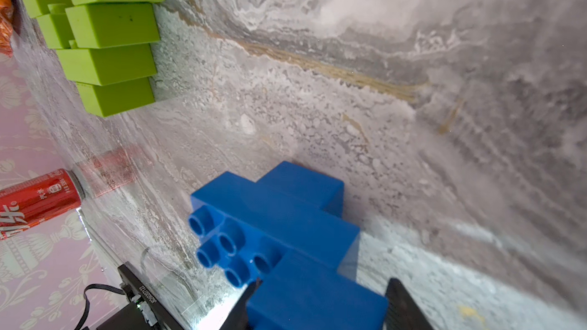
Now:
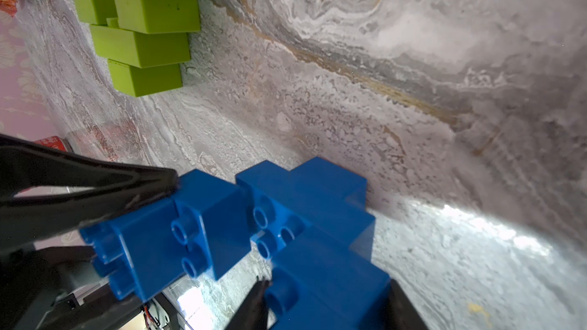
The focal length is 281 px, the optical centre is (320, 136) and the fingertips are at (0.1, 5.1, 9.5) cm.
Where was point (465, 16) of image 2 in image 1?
out of view
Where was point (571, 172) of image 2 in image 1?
[550, 138]
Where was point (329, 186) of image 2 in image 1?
[301, 194]
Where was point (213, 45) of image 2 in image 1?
[173, 53]
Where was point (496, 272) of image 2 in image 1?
[484, 268]
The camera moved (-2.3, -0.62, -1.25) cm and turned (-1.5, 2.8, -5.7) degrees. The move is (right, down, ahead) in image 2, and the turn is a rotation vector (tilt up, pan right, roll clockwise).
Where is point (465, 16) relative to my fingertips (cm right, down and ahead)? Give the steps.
In image 1: out of view, so can't triangulate
Depth by eye ≈ 9.1 cm
Right of the camera ≈ 4.7 cm
Down from the camera ≈ -3.6 cm
Offset = (right, down, depth) − fingertips = (4.7, -3.6, 9.1) − (0.1, 5.1, 9.5) = (4.6, -8.7, -0.4) cm
Would closing now pinch that exact spot? no
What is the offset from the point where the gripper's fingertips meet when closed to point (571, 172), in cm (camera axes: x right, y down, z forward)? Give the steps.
In image 1: (550, 138)
Lens distortion: small
Corrected for the turn = (550, 138) rotated by (1.5, -2.8, 5.7) degrees = (527, 152)
Shift in x = 527 − 571 = -44 px
Pixels from centre = 527 − 320 = 207 px
Depth = (focal length × move right − pixels from centre × move ahead) / shift = (281 × (-2.3) − 207 × (-1.25)) / (-44) = (-646.3 − (-258.75)) / (-44) = -387.55 / (-44) = 8.8 cm
Right of the camera = (x − centre x) × depth / focal length = (571 − 320) × 8.8 / 281 = 7.9 cm
Down from the camera = (y − centre y) × depth / focal length = (172 − 136) × 8.8 / 281 = 1.1 cm
Offset = (right, down, depth) − fingertips = (7.9, 1.1, 8.8) − (0.1, 5.1, 9.5) = (7.8, -4.0, -0.7) cm
Would closing now pinch that exact spot? no
